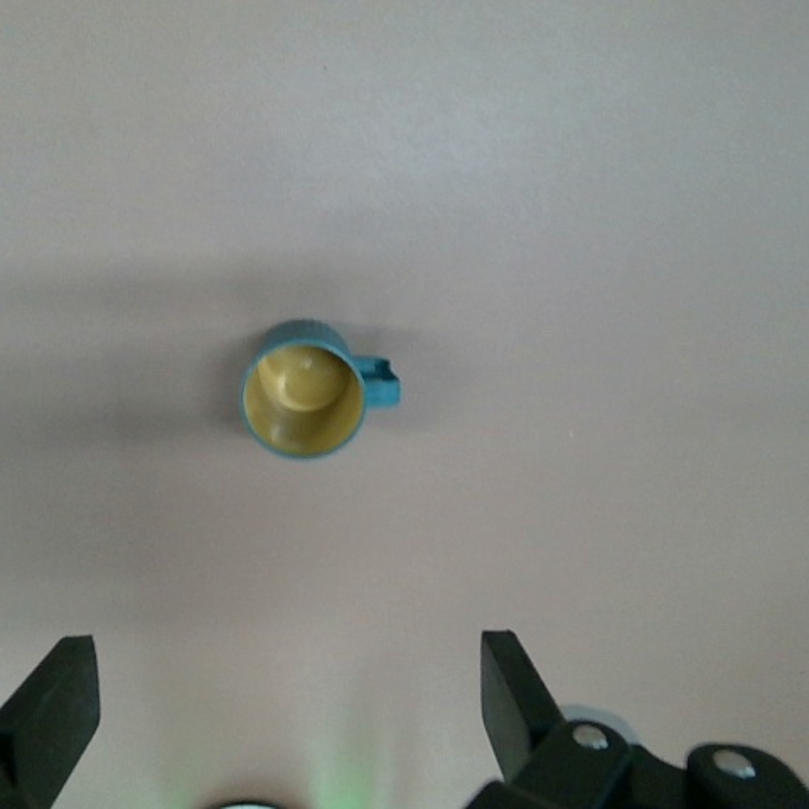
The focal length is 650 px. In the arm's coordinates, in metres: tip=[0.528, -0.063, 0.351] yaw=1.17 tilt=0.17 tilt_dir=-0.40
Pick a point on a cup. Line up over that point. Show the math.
Cup: at (304, 390)
Spot straight below the gripper: (313, 355)
Error right in the picture ~ -0.008 m
Error up in the picture ~ -0.027 m
Picture right, in the arm's axes = (cos(yaw), sin(yaw)) = (cos(1.17), sin(1.17)) = (0.390, 0.921)
Picture up, in the arm's axes = (-sin(yaw), cos(yaw)) = (-0.921, 0.390)
Move = error right * picture right + error up * picture up = -0.008 * (0.390, 0.921) + (-0.027) * (-0.921, 0.390) = (0.022, -0.018) m
Target = tip + move = (0.528, -0.063) + (0.022, -0.018) = (0.550, -0.081) m
Length of the move = sqrt(0.022**2 + (-0.018)**2) = 0.028 m
Lined up before the move (within 0.02 m)? 0.028 >= 0.02, so no
